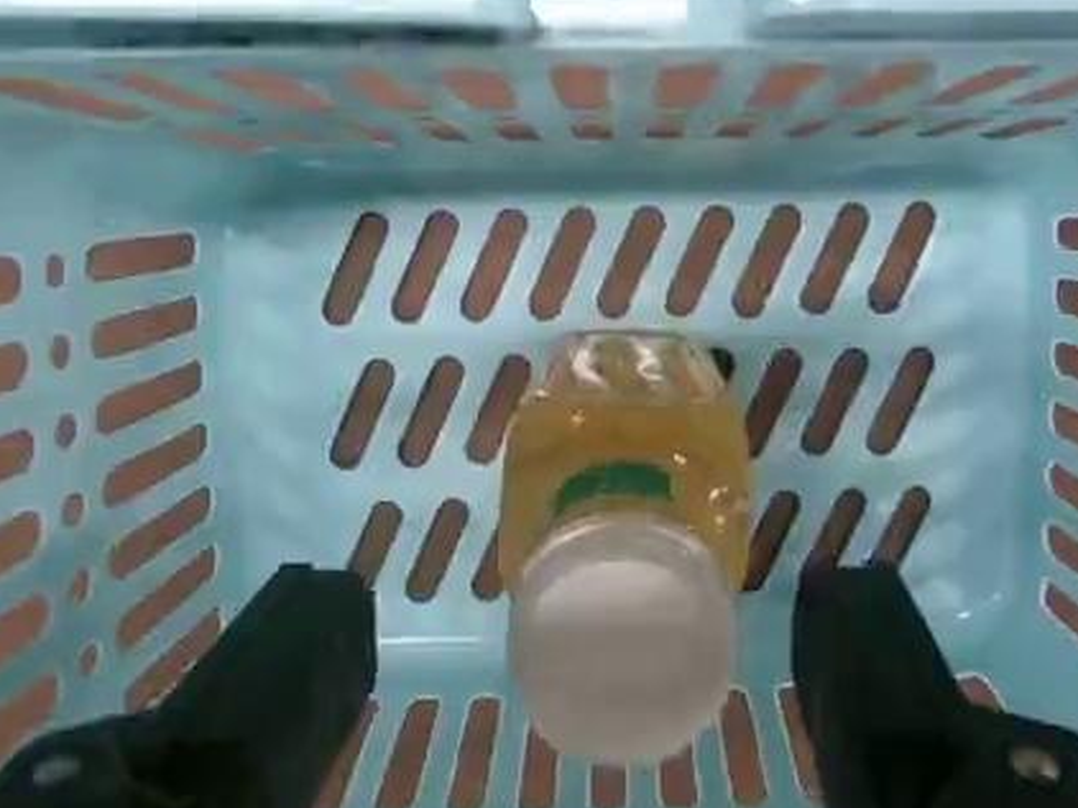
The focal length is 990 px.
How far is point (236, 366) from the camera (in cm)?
31.0
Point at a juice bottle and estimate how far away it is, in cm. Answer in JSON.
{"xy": [627, 448], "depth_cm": 21.7}
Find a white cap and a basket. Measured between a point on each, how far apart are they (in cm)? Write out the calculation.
White cap: at (622, 607), depth ≈ 16.6 cm
Basket: at (1051, 200), depth ≈ 30.3 cm
Gap across the image ≈ 15.0 cm
Depth gap = 30.3 − 16.6 = 13.7 cm
Distance = √(gap across the image² + depth gap²) = √(15.0² + 13.7²) = 20.3 cm
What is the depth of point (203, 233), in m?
0.295
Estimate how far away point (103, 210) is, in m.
0.245
